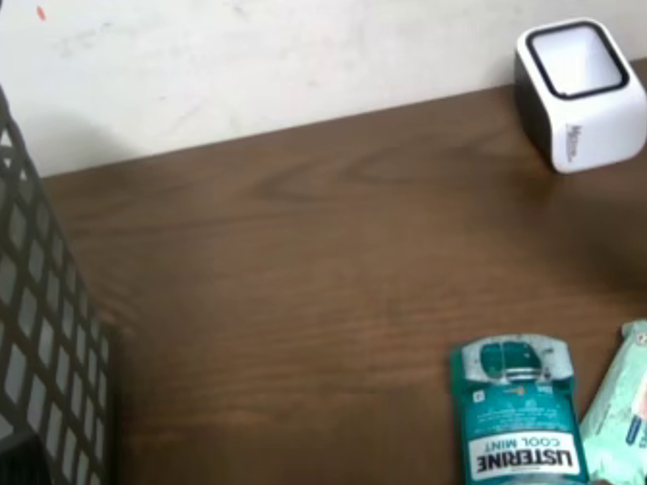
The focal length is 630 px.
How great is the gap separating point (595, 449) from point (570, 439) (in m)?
0.018

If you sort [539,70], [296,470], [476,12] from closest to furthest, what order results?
[296,470]
[539,70]
[476,12]

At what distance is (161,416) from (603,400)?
29.1cm

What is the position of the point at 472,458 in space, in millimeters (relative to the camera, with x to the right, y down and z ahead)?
(84, 123, 351)

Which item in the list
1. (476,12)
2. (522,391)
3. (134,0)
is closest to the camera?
(522,391)

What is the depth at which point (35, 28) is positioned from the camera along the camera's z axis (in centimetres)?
58.3

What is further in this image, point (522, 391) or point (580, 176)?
point (580, 176)

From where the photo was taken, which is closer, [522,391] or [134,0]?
[522,391]

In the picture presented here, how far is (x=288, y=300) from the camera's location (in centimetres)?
49.8

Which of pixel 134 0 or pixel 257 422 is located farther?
pixel 134 0

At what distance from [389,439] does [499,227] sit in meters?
0.211

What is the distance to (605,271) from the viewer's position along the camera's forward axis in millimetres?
465

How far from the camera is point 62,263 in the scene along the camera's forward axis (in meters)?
0.371

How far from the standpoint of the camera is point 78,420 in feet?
1.114

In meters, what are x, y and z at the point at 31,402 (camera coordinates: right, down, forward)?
(-0.134, 0.074, 0.290)

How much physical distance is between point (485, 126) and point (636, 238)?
197 mm

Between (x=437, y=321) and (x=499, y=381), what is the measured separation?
90 mm

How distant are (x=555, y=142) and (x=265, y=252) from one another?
264 millimetres

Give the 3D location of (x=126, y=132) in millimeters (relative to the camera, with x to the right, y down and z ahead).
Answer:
(-206, -115, 664)

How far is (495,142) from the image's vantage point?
601 millimetres

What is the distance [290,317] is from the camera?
0.486 meters

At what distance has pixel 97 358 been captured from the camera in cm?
39.5

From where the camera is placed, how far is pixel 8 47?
0.592m
